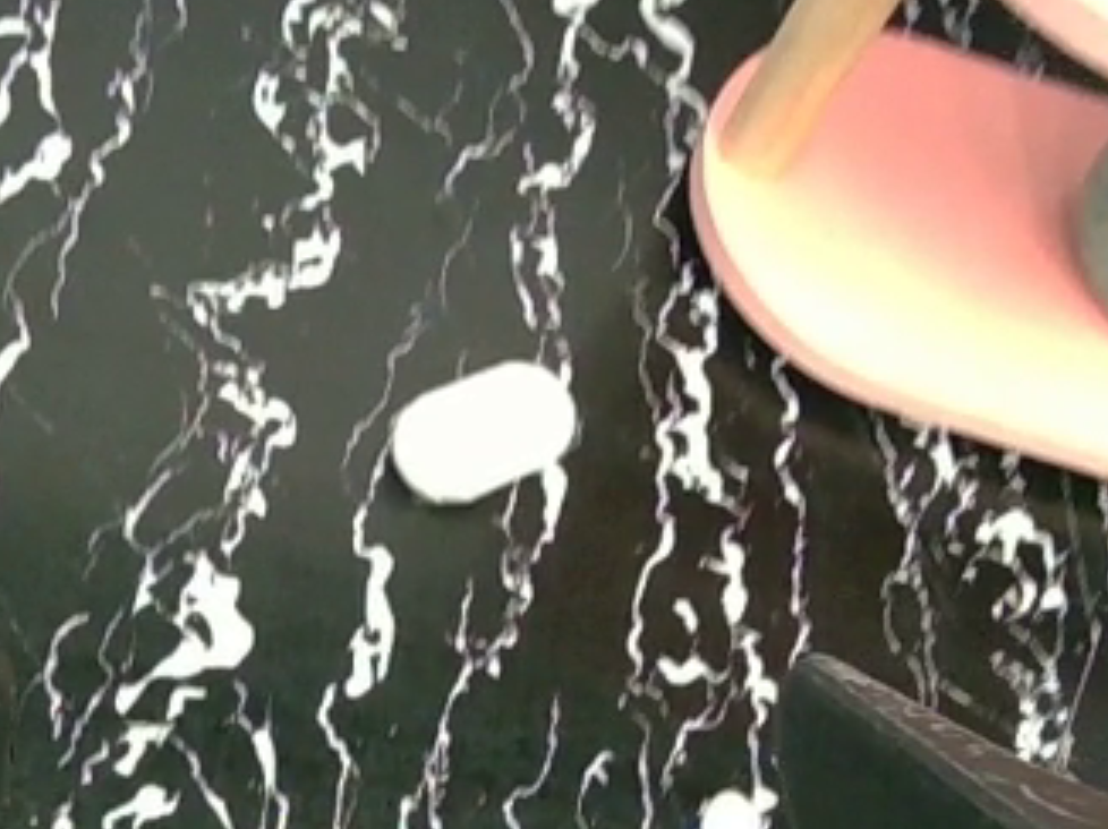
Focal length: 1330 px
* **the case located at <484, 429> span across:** 4.1 cm
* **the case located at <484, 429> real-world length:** 6.9 cm
